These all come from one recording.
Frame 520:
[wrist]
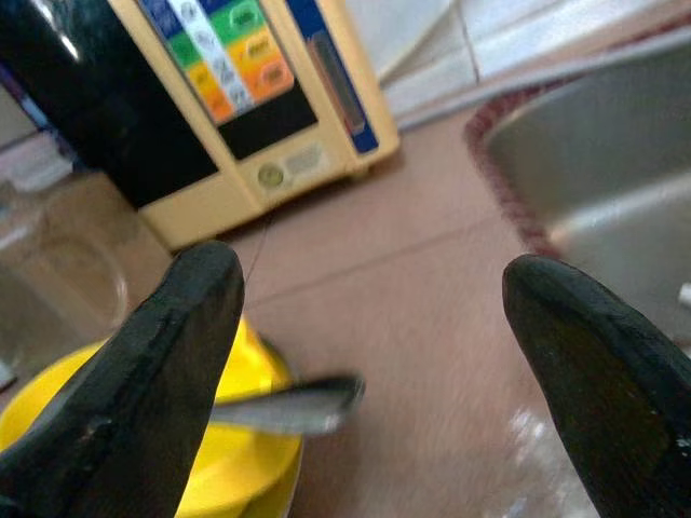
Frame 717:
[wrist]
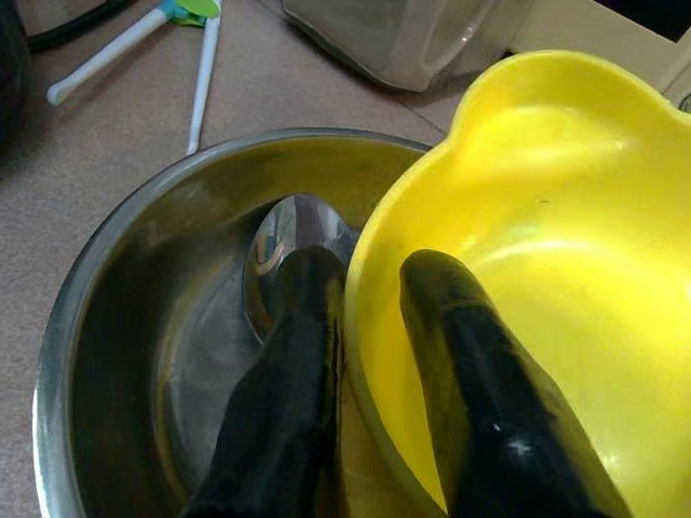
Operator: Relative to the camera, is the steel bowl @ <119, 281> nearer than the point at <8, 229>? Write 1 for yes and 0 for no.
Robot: 1
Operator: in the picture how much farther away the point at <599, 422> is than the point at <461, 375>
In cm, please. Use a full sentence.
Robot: The point at <599, 422> is farther from the camera than the point at <461, 375> by 6.1 centimeters.
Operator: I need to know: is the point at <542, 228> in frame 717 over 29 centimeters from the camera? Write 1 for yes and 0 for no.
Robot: 0
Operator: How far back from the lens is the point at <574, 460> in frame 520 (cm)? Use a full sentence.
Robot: The z-distance from the camera to the point at <574, 460> in frame 520 is 7.9 centimeters.
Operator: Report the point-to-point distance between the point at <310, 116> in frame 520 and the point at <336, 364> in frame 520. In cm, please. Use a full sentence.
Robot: The point at <310, 116> in frame 520 and the point at <336, 364> in frame 520 sit about 18.6 centimeters from each other.
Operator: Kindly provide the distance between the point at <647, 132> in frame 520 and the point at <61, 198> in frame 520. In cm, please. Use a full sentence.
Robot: The point at <647, 132> in frame 520 and the point at <61, 198> in frame 520 sit about 47.2 centimeters from each other.
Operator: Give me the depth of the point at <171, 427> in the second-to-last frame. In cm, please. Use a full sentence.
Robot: Looking through the camera, the point at <171, 427> in the second-to-last frame is about 6.7 centimeters away.
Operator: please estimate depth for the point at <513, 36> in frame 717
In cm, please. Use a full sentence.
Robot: In camera coordinates, the point at <513, 36> in frame 717 has a depth of 24.9 centimeters.
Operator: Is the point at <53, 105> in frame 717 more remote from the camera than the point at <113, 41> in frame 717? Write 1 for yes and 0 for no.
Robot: 0
